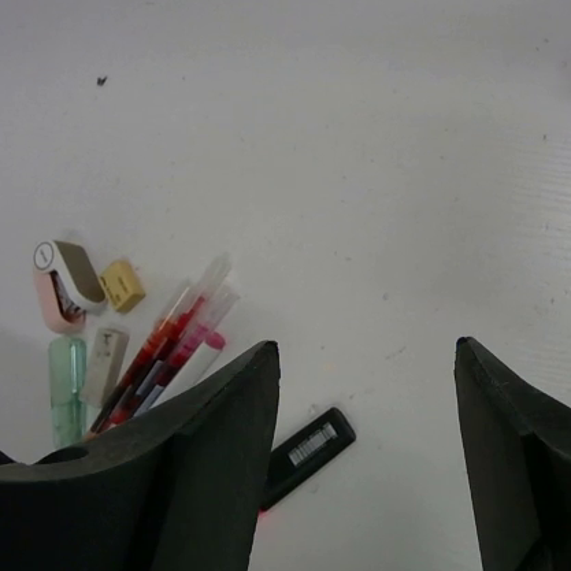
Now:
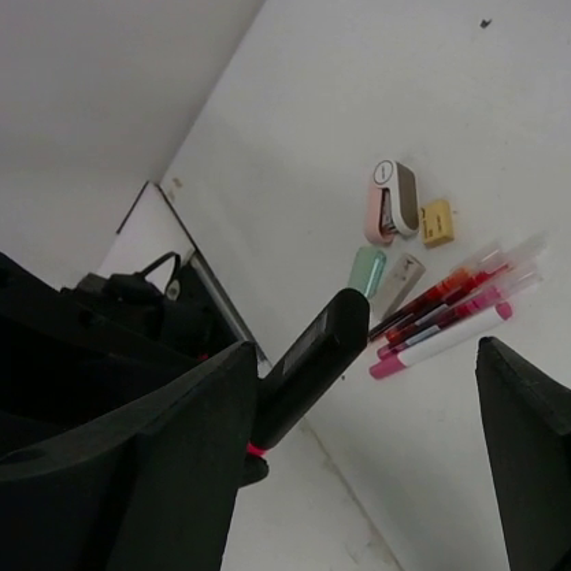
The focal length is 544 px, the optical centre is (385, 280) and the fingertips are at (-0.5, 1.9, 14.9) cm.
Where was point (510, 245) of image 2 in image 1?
[198, 277]
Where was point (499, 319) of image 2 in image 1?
[214, 351]
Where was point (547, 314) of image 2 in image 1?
[254, 326]
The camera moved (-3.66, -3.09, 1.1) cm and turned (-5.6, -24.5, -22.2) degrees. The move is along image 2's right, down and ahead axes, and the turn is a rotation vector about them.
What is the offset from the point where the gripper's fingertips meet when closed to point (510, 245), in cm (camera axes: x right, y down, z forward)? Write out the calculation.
In image 1: (198, 277)
Lens distortion: small
With the camera's turn undone = (198, 277) rotated by (5.6, 24.5, 22.2) degrees = (456, 202)
Shift in x = 456 - 510 = -54 px
Pixels from centre = 456 - 385 = 71 px
Depth = (focal length * move right - pixels from centre * move ahead) / shift = (544 * (-3.66) - 71 * 1.1) / (-54) = (-1991.04 - 78.1) / (-54) = -2069.14 / (-54) = 38.3 cm
Right of the camera = (x - centre x) * depth / focal length = (510 - 385) * 38.3 / 544 = 8.8 cm
Down from the camera = (y - centre y) * depth / focal length = (245 - 280) * 38.3 / 544 = -2.5 cm
From the fingertips = (right, down, depth) - fingertips = (8.8, -2.5, 38.3) - (-0.5, 1.9, 14.9) = (9.3, -4.4, 23.4) cm
Between the fingers? no
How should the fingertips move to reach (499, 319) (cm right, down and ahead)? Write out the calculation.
In image 1: (214, 351)
Lens distortion: small
With the camera's turn undone = (214, 351) rotated by (5.6, 24.5, 22.2) degrees = (444, 273)
Shift in x = 444 - 499 = -55 px
Pixels from centre = 444 - 385 = 59 px
Depth = (focal length * move right - pixels from centre * move ahead) / shift = (544 * (-3.66) - 59 * 1.1) / (-55) = (-1991.04 - 64.9) / (-55) = -2055.94 / (-55) = 37.4 cm
Right of the camera = (x - centre x) * depth / focal length = (499 - 385) * 37.4 / 544 = 7.8 cm
Down from the camera = (y - centre y) * depth / focal length = (319 - 280) * 37.4 / 544 = 2.7 cm
From the fingertips = (right, down, depth) - fingertips = (7.8, 2.7, 37.4) - (-0.5, 1.9, 14.9) = (8.3, 0.8, 22.5) cm
Between the fingers? no
